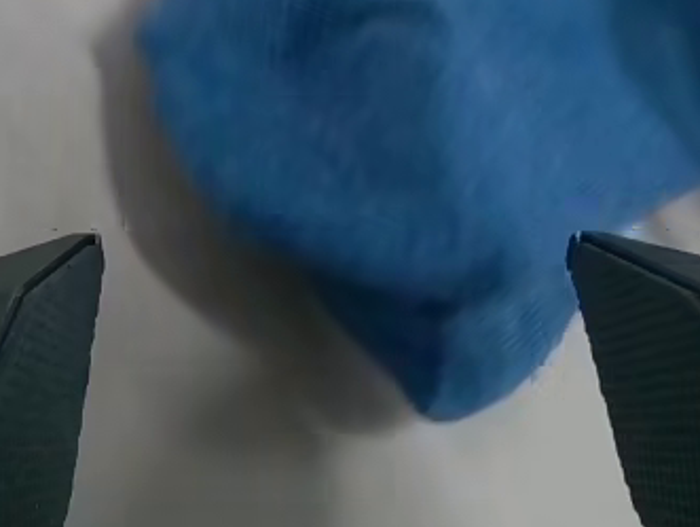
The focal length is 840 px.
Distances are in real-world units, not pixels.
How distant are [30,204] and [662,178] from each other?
0.13m

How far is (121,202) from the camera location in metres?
0.10

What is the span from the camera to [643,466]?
0.09m

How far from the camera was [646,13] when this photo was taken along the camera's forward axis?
19.3 centimetres

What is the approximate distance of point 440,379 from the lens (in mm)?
112

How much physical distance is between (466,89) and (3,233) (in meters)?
0.07

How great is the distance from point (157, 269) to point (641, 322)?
0.06 m

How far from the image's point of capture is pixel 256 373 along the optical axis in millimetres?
108

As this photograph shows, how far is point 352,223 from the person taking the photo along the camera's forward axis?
106 millimetres

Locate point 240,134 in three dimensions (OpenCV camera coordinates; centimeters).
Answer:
(-1.4, -1.7, 10.8)

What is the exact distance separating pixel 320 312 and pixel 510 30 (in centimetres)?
7.9

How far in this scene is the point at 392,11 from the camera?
123mm

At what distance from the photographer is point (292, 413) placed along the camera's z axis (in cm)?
10.9

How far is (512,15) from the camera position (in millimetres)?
166

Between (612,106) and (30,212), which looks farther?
(612,106)

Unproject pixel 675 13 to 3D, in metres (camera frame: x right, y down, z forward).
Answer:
(0.075, -0.058, 0.197)

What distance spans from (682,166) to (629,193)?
2.6 centimetres

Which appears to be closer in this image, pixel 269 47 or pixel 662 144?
pixel 269 47

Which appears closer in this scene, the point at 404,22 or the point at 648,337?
the point at 648,337

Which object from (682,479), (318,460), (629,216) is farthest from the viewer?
(629,216)

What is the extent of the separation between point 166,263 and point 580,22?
0.384 feet

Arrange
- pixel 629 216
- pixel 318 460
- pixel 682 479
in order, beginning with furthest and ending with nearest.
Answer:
pixel 629 216
pixel 318 460
pixel 682 479

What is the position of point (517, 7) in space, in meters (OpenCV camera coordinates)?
(0.033, -0.052, 0.168)
